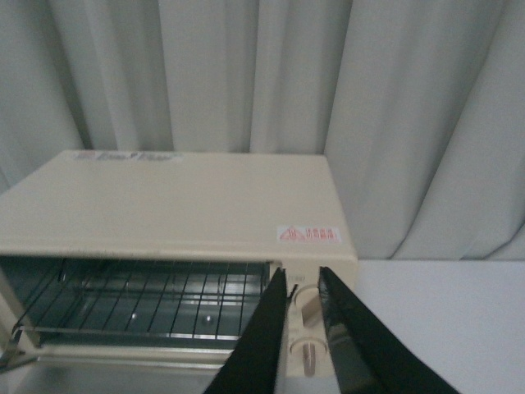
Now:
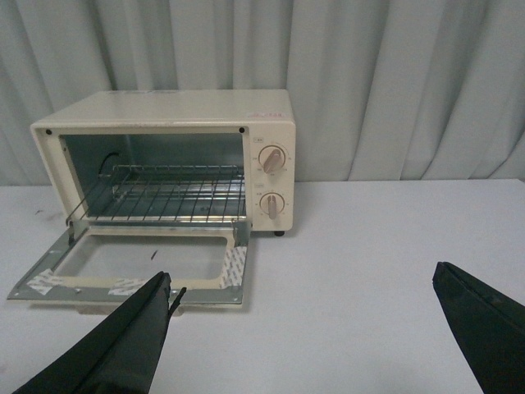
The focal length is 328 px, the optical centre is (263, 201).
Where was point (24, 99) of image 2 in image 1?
out of view
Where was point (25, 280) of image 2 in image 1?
out of view
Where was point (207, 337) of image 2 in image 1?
out of view
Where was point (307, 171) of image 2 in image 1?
hidden
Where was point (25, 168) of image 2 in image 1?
out of view
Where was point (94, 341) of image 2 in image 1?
on the gripper
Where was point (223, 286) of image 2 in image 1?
out of view
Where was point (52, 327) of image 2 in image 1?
out of view
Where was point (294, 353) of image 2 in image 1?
out of view
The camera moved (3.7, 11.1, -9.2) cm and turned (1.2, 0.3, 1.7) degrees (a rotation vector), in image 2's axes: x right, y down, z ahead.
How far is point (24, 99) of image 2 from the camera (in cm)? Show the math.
Same point in image 1: out of view, so can't triangulate
Depth by eye: about 57.8 cm
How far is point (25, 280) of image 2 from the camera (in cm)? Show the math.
Same point in image 1: out of view, so can't triangulate
Depth by eye: about 41.0 cm
